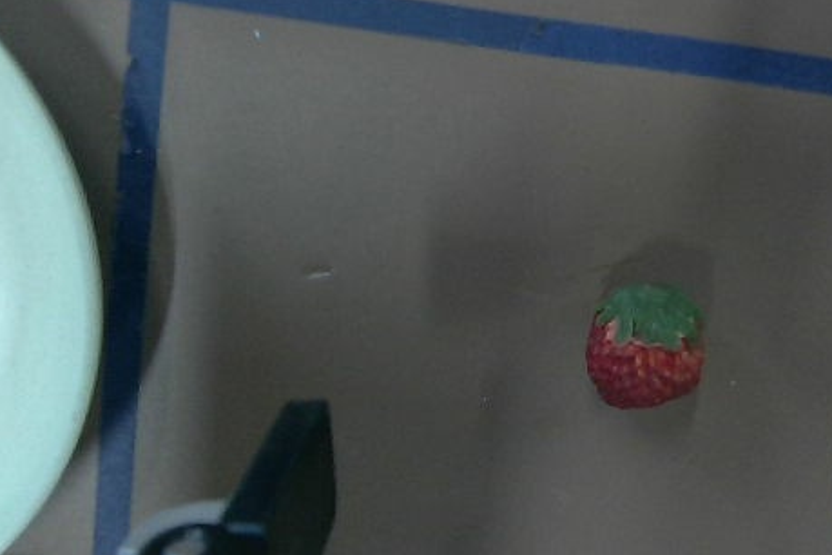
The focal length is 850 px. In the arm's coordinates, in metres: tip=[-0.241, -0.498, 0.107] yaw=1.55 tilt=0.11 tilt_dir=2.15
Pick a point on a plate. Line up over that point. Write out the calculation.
Plate: at (13, 274)
Going straight down, the gripper lands at: (544, 313)
Offset right in the image ~ -0.136 m
Offset up in the image ~ 0.017 m
Image right, in the arm's axes = (cos(yaw), sin(yaw)) = (cos(1.55), sin(1.55)) = (0.021, 1.000)
Image up, in the arm's axes = (-sin(yaw), cos(yaw)) = (-1.000, 0.021)
Move = offset right * image right + offset up * image up = -0.136 * (0.021, 1.000) + 0.017 * (-1.000, 0.021) = (-0.020, -0.136) m
Goal = tip + move = (-0.241, -0.498) + (-0.020, -0.136) = (-0.261, -0.634) m
Distance to move = sqrt((-0.020)**2 + (-0.136)**2) = 0.137 m
Already lined up (within 0.02 m)? 0.137 >= 0.02, so no
